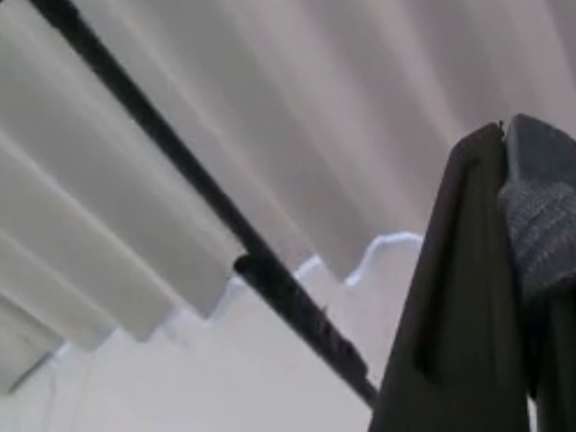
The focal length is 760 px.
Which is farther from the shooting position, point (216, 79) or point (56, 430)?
point (56, 430)

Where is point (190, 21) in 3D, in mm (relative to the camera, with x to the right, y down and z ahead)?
(-161, -341, 1357)

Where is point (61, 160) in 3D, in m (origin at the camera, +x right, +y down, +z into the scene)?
(-0.440, -0.115, 1.628)

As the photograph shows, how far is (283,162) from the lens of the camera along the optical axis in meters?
1.590

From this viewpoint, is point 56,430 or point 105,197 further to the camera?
point 56,430

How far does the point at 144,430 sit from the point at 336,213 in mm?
653

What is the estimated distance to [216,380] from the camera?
179.5cm

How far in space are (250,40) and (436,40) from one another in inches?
13.26

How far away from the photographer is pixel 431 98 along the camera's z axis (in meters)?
1.420

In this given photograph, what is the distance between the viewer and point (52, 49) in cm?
141.8

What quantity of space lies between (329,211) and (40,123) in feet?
1.980

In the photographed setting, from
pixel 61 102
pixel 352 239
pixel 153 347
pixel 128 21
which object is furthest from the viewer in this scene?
pixel 153 347

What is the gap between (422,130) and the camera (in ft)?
4.927

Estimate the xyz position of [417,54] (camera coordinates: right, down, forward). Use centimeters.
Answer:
(24.0, -29.6, 134.3)

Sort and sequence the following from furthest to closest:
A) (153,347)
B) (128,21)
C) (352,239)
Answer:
(153,347), (352,239), (128,21)

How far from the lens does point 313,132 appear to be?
1.553m

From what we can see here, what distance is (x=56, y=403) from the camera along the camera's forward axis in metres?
2.005

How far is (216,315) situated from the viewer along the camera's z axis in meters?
1.908

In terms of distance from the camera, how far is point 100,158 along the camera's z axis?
164.7cm

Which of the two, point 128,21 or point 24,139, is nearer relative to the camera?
point 128,21

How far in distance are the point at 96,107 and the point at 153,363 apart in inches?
27.11

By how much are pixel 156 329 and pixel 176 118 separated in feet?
2.176

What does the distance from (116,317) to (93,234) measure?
0.252 metres
